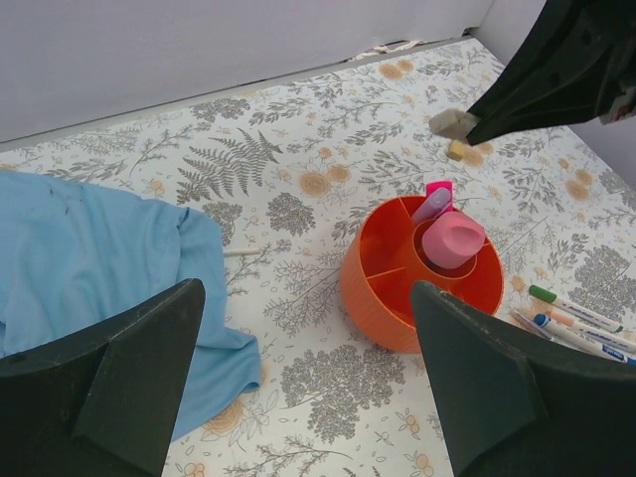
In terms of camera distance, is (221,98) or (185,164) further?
(221,98)

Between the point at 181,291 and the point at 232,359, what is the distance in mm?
266

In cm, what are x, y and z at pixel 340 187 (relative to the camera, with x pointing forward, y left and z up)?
(51.3, -4.0, 7.2)

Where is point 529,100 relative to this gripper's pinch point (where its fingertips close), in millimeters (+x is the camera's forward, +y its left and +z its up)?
(89, -137, 105)

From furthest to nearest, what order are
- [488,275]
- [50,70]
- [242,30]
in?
[242,30]
[50,70]
[488,275]

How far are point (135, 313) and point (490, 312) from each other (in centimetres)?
33.6

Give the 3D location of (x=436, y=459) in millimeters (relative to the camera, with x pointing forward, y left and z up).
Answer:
(373, -122, -210)

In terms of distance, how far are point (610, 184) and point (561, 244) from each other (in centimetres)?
19.2

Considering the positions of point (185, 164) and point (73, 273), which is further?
point (185, 164)

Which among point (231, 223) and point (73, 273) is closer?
point (73, 273)

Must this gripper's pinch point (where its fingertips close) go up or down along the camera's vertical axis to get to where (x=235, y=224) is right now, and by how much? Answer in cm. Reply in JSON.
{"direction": "up", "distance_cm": 3.9}

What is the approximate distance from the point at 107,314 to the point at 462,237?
0.318 m

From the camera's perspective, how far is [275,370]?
38.4cm

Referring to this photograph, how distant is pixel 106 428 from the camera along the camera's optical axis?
80mm

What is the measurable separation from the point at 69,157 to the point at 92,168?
31 millimetres

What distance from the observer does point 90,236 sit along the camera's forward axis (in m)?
0.386

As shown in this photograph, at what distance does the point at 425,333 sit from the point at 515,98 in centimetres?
19.2

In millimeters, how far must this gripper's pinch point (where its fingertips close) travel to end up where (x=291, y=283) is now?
285

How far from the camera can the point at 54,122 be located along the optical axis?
47.6cm

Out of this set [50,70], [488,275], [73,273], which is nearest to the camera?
[73,273]

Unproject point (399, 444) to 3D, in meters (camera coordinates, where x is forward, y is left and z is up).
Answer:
(0.373, -0.087, -0.195)

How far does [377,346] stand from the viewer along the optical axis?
0.417 m

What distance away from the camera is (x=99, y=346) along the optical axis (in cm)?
8.1

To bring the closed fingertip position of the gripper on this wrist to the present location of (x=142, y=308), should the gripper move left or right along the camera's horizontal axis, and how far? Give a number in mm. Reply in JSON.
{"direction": "left", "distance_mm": 45}

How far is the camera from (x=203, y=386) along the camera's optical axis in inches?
14.02

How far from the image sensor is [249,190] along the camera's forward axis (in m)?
0.481

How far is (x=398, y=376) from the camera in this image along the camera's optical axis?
0.406 metres
